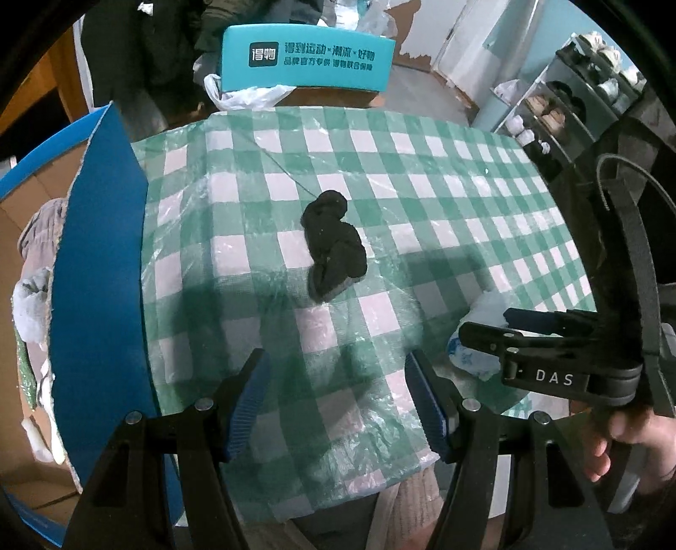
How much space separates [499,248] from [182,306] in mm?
364

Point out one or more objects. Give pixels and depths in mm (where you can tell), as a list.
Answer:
- shoe rack (571, 97)
- green-checked tablecloth (423, 178): 298 mm
- teal box (309, 59)

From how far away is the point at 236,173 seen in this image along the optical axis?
0.713ft

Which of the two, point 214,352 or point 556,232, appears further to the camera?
point 556,232

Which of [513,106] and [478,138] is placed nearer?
[478,138]

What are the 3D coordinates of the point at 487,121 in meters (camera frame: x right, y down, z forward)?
(0.769, -0.838, 0.956)

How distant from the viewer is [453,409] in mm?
72

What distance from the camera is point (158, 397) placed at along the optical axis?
152 mm

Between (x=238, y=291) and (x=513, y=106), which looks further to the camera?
(x=513, y=106)

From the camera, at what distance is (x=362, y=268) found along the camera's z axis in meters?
0.195

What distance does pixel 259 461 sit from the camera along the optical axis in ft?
0.471

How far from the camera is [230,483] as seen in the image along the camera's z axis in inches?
5.31

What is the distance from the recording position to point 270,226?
0.214m

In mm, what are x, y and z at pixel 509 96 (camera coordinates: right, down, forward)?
(845, -924, 788)

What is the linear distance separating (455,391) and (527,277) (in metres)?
0.308

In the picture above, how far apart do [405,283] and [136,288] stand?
24.2 cm

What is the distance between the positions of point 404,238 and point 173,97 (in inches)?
31.53

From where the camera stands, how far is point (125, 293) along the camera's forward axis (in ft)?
0.470
